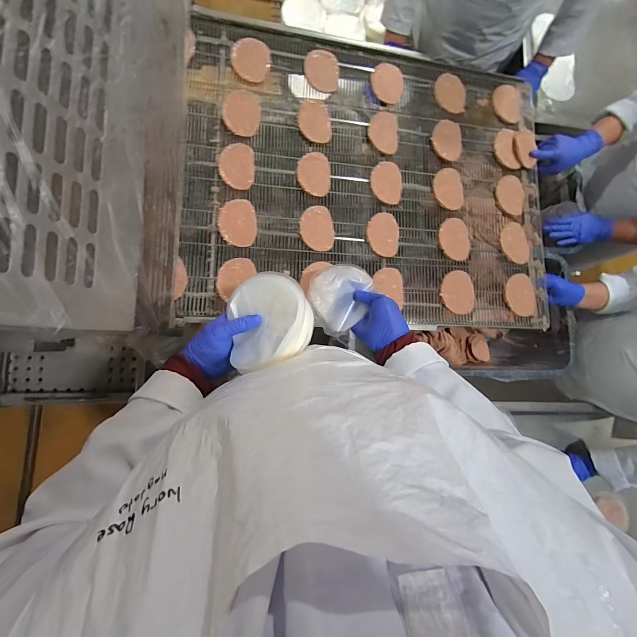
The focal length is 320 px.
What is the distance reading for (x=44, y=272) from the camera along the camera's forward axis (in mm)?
302

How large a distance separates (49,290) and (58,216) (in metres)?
0.075

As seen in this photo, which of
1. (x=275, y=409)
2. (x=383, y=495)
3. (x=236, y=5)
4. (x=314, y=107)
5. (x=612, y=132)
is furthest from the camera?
(x=236, y=5)

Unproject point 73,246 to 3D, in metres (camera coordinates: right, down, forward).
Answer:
(-0.252, -0.074, 0.327)

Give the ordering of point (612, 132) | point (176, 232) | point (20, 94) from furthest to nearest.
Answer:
point (612, 132) > point (176, 232) > point (20, 94)

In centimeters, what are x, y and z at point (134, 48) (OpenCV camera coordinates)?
(-23.1, -33.9, 39.9)

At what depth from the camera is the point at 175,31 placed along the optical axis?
0.520 m

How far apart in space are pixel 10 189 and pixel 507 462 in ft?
1.486

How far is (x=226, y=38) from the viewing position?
2.175ft

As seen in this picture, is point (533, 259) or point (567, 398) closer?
point (533, 259)

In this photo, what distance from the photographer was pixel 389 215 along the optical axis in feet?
2.160

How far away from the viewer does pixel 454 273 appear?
67.3cm

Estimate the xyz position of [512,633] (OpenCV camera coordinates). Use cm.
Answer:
(7.4, 12.0, 12.1)

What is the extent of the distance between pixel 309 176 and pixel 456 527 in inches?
25.37

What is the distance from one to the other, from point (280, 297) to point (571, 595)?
1.121ft

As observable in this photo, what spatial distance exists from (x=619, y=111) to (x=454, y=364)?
2.450 ft

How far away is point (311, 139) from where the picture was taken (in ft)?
2.189

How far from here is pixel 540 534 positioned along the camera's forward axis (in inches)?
6.75

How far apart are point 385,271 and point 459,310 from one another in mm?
185

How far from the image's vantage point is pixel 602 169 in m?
0.952

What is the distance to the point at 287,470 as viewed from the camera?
0.137 metres

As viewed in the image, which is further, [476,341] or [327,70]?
[476,341]

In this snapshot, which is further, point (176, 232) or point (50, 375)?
point (50, 375)
